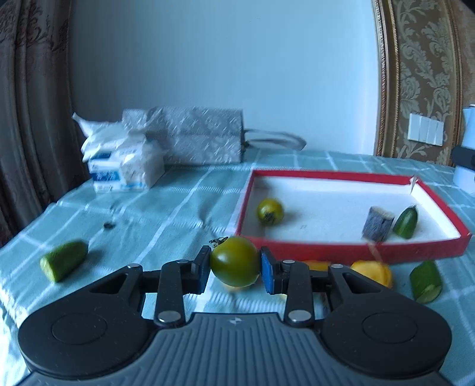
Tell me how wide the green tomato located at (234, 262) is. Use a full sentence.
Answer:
Measured across, the green tomato located at (234, 262) comes to 3.0 centimeters.
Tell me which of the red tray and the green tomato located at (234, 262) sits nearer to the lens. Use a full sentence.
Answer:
When the red tray and the green tomato located at (234, 262) are compared by distance to the camera, the closer is the green tomato.
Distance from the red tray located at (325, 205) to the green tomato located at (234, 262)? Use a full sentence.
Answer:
The distance separating the green tomato located at (234, 262) and the red tray located at (325, 205) is roughly 22.6 centimeters.
